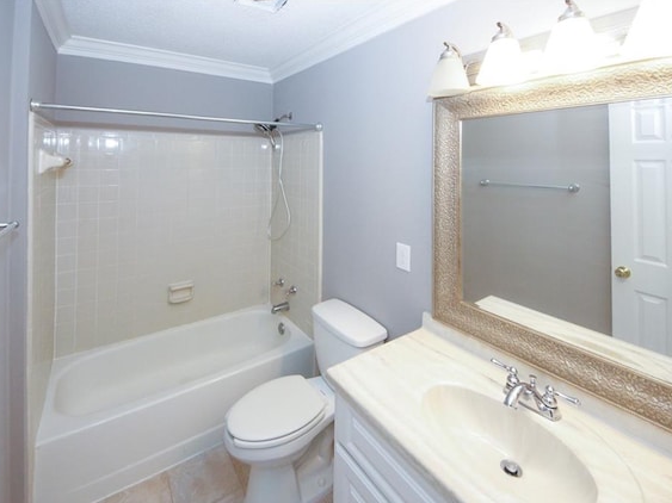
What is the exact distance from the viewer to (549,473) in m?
0.85

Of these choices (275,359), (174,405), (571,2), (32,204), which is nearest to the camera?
(571,2)

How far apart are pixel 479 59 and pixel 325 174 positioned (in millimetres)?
1030

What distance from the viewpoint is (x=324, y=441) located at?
1.72 meters

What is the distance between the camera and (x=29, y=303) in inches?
54.1

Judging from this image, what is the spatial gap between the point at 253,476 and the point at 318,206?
56.7 inches

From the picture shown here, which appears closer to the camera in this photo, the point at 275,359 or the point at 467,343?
the point at 467,343

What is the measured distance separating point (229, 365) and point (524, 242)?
6.97 ft

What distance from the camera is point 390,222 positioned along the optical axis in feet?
5.12

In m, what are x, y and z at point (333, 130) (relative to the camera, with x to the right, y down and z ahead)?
(-0.02, -0.69, 1.88)

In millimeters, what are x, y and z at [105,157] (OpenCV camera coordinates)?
(-1450, -589, 2031)

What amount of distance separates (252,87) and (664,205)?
7.96 ft

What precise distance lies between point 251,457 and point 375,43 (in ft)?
6.29

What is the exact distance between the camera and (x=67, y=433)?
4.76 ft

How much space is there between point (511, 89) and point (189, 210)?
6.80 feet

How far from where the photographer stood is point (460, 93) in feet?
3.90

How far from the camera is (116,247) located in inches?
83.7

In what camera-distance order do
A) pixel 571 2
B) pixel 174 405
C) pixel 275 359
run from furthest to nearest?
pixel 275 359, pixel 174 405, pixel 571 2

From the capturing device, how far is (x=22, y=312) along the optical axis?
130 cm

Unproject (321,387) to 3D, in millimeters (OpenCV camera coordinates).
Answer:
(-76, 704, 1694)

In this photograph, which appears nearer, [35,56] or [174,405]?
[35,56]

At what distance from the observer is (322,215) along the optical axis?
6.66 feet

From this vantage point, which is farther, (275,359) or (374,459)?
(275,359)
